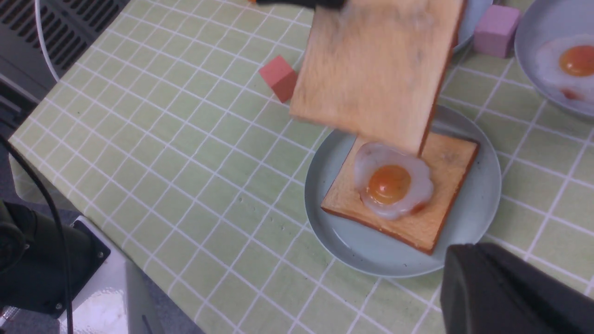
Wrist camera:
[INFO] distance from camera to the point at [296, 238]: 44 cm.
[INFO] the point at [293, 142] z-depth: 50 cm.
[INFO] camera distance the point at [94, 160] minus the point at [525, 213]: 24 cm.
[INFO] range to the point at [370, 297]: 39 cm.
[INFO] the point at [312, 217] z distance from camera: 43 cm.
